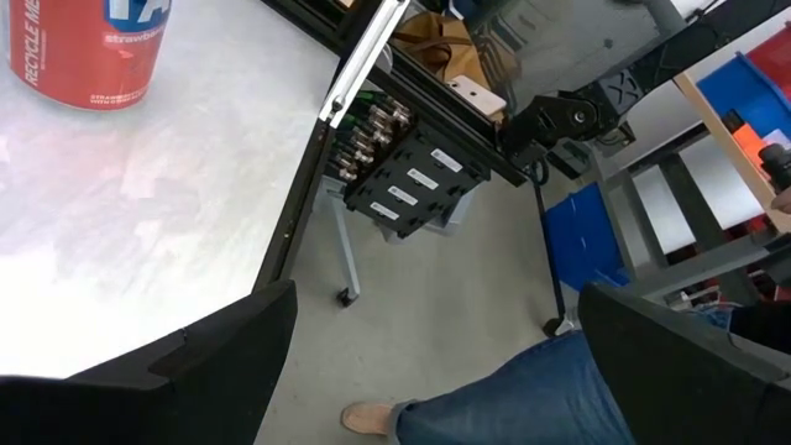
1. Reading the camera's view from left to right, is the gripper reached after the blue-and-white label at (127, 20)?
Yes.
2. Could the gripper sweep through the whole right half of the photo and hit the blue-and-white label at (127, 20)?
No.
